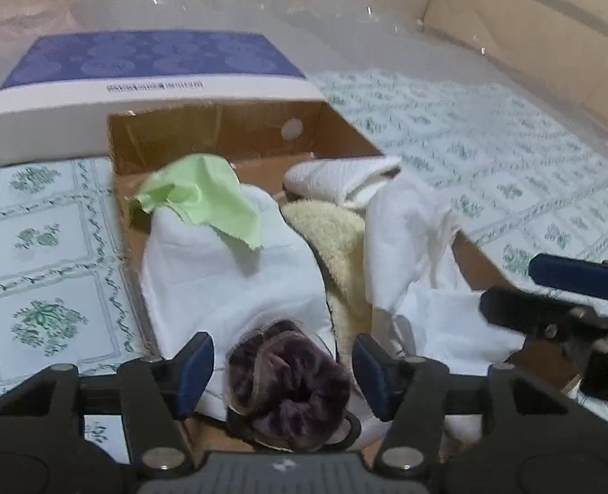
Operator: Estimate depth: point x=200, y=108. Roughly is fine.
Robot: Approximately 339 millimetres.
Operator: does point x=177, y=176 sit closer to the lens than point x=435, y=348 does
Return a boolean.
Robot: false
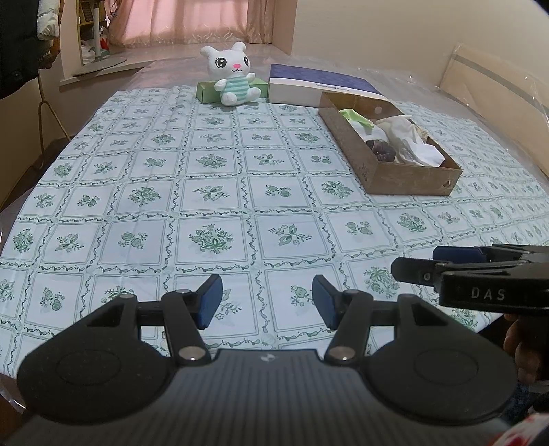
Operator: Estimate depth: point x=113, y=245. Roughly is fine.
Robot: Approximately 278 millimetres.
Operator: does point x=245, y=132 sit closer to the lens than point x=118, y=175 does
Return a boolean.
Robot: false
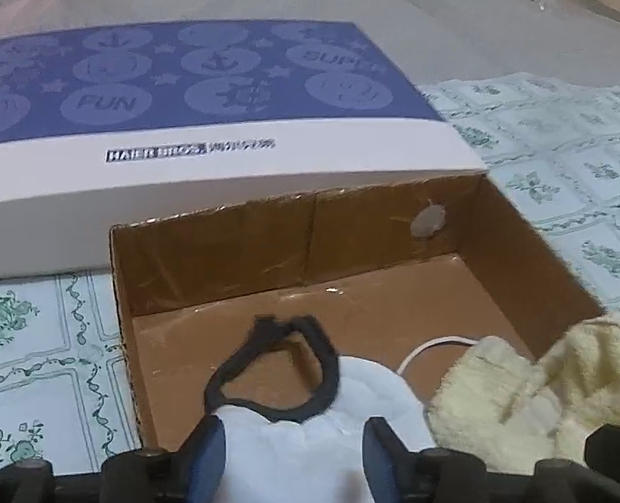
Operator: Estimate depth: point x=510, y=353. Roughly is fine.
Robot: Approximately 267 millimetres.
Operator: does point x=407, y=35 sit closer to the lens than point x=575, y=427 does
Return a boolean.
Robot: false
